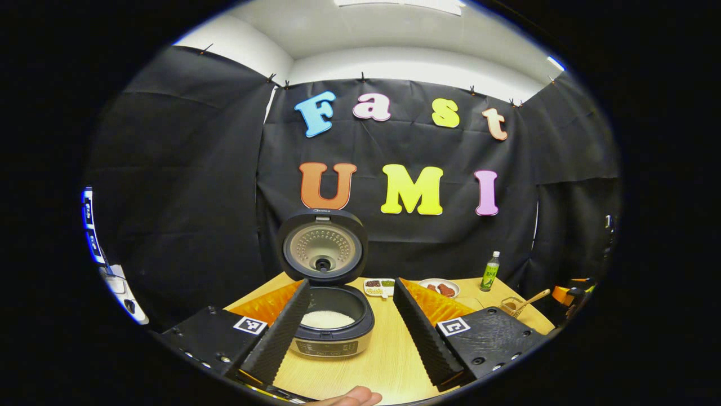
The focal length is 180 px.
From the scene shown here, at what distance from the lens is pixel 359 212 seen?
3.115 ft

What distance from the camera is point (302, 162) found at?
0.949 meters

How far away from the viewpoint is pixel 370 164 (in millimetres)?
951

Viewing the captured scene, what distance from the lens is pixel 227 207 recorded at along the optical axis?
2.460 feet

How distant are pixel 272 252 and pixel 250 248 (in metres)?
0.137

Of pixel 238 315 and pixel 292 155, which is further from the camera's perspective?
pixel 292 155

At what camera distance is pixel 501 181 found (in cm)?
83.0

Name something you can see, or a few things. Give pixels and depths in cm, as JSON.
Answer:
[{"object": "rice cooker", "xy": [330, 321], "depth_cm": 37.7}]

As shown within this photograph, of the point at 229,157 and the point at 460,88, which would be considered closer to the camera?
the point at 229,157

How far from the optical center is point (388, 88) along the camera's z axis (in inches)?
35.42

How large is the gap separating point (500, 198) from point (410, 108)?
817 mm

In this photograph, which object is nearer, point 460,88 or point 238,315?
point 238,315

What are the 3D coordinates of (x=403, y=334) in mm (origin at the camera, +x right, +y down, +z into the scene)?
(127, 435, 392)

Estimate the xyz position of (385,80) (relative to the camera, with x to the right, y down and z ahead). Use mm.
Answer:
(160, -929, 894)

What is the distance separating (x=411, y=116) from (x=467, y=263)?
1.045 meters

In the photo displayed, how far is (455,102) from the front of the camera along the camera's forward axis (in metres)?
0.864

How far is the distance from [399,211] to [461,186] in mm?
401

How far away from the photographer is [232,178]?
76.5cm
